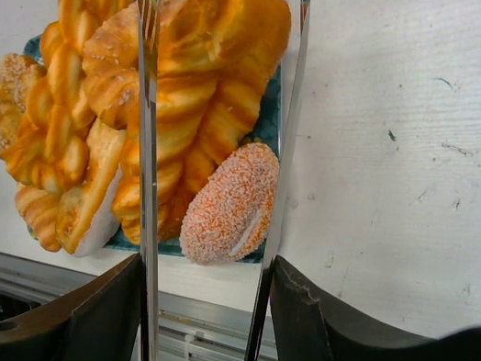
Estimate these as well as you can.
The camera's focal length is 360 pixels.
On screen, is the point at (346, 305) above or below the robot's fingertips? Below
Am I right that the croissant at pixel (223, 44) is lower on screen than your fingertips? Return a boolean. False
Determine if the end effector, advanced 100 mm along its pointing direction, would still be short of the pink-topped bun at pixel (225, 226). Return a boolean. False
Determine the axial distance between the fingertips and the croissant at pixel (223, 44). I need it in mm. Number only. 129
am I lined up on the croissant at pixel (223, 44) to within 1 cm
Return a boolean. False
